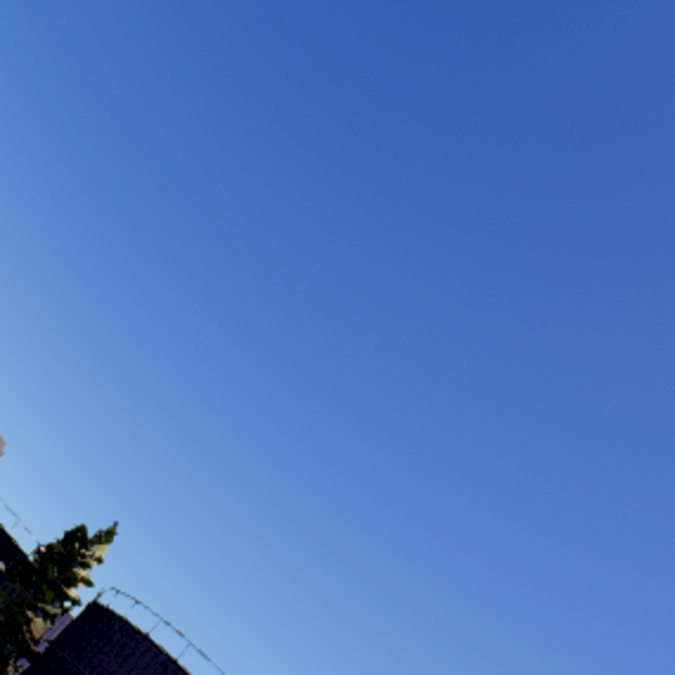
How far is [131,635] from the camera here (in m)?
38.8

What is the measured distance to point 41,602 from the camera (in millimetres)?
43400

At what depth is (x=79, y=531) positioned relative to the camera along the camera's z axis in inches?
1825

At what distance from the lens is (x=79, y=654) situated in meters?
38.8
